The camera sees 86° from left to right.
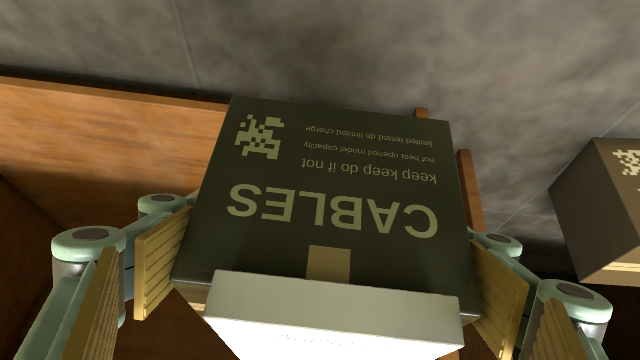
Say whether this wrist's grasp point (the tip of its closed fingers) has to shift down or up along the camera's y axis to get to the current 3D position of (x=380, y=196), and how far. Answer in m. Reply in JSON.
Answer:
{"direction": "up", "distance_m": 0.021}

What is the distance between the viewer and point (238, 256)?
14.4cm

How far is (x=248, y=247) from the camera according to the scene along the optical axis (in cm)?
14.6

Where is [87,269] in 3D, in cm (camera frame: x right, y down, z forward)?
(-6.5, 2.5, 9.7)

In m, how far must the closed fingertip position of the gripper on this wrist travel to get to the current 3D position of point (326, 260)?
0.052

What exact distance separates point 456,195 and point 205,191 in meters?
0.121

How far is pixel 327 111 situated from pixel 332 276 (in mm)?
96

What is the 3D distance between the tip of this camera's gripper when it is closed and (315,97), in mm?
300

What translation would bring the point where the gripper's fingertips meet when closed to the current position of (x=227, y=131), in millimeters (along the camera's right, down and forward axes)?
(-53, -55, -16)

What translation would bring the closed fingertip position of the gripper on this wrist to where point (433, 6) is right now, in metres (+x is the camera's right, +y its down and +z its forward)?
(0.111, -0.205, 0.152)

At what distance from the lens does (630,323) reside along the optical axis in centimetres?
69.0

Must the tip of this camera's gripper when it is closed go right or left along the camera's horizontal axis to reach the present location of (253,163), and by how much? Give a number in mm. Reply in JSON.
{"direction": "left", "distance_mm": 37}

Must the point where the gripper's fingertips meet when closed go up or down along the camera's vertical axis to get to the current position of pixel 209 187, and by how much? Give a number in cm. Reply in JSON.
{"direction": "up", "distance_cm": 2.6}

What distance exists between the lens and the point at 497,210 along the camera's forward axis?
2.125ft

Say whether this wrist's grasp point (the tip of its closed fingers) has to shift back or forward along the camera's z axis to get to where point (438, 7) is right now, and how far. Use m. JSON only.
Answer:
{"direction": "forward", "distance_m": 0.153}

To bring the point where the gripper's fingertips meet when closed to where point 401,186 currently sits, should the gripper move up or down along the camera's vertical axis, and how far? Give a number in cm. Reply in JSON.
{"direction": "up", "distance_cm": 2.6}

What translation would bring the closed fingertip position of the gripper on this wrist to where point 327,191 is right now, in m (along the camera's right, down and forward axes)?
(0.000, -0.024, -0.032)

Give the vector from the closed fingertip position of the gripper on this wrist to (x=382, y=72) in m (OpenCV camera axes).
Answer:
(0.072, -0.160, 0.223)

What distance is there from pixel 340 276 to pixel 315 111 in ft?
0.313

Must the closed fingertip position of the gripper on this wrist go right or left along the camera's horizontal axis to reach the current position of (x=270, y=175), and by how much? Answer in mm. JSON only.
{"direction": "left", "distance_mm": 28}
